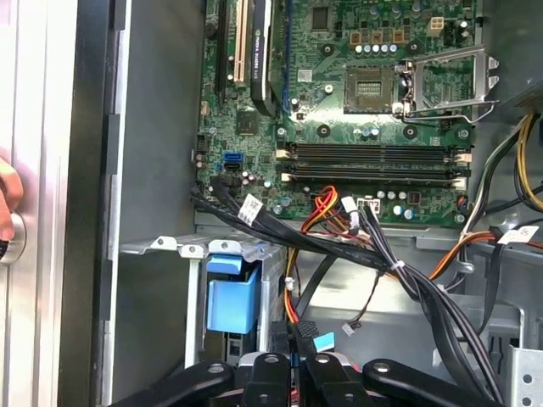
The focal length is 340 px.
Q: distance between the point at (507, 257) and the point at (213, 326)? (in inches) ~7.3 in.
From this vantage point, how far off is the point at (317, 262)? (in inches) ~12.7 in.
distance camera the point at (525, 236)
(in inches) ~7.9 in.
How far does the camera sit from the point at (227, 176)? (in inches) ~11.3 in.
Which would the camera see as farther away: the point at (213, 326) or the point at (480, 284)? The point at (480, 284).
